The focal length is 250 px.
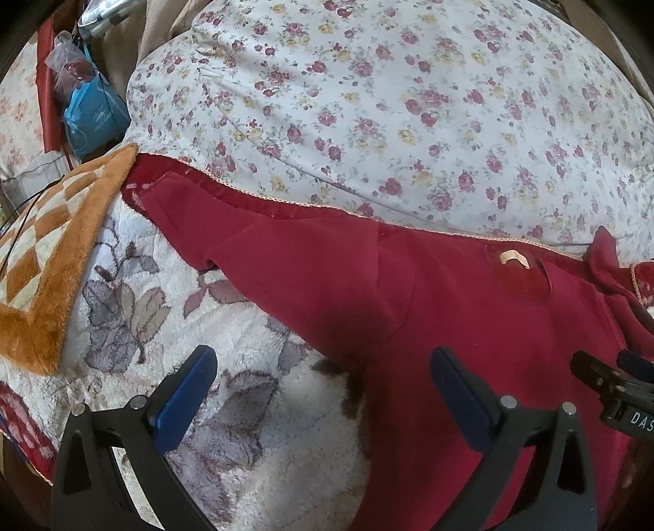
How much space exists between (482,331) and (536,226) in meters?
0.265

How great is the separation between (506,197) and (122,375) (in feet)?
1.712

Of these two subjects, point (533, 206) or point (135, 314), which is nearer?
point (135, 314)

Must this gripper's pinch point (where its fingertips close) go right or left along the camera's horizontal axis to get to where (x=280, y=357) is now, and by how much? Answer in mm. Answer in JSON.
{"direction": "left", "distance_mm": 32}

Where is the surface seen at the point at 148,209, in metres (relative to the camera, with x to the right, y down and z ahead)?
(-0.225, -0.082, 0.259)

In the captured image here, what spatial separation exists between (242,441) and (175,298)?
0.179 meters

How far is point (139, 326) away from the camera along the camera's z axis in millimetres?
210

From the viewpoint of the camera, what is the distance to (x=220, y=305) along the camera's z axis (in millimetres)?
228

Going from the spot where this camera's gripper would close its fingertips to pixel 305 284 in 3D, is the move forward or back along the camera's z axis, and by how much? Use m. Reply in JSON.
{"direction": "forward", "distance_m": 0.066}

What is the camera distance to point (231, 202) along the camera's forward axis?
346mm

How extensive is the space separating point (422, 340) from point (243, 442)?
0.464 feet

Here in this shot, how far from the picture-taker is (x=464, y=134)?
0.277 metres

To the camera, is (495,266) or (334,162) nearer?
(495,266)

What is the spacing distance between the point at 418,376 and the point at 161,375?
0.203 metres

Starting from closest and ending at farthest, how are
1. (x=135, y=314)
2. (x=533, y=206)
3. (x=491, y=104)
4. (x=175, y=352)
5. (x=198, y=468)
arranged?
1. (x=198, y=468)
2. (x=175, y=352)
3. (x=135, y=314)
4. (x=491, y=104)
5. (x=533, y=206)

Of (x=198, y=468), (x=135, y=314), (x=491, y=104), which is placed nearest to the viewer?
(x=198, y=468)

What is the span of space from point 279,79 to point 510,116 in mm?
376

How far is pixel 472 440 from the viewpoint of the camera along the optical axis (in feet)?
0.198

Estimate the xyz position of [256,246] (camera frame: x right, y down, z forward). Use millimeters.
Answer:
(-67, -28, 246)

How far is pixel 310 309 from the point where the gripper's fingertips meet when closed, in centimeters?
5.2

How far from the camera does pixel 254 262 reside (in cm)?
22.8

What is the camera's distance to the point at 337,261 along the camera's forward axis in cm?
20.1

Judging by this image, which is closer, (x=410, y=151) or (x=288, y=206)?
(x=410, y=151)

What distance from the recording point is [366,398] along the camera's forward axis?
0.487 feet

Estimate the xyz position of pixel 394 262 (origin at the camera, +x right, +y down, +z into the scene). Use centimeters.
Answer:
(6.9, -1.0, 23.6)

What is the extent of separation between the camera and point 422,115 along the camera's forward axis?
28.6 centimetres

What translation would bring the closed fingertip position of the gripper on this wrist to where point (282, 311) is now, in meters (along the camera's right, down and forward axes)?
(-0.031, -0.006, 0.059)
